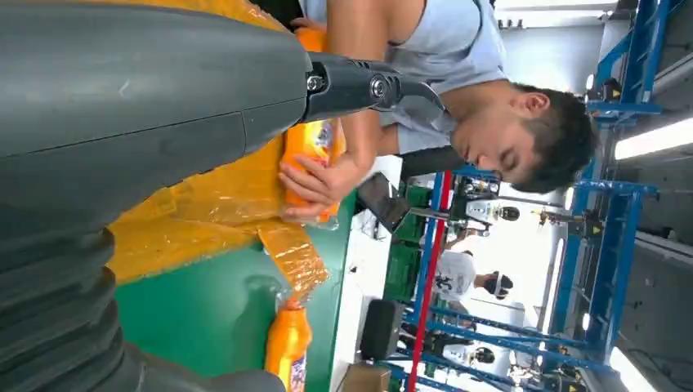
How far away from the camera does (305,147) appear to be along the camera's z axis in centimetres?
52.6

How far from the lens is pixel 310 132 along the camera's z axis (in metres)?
0.537

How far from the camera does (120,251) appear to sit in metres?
0.319

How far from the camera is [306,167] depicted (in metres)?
0.520
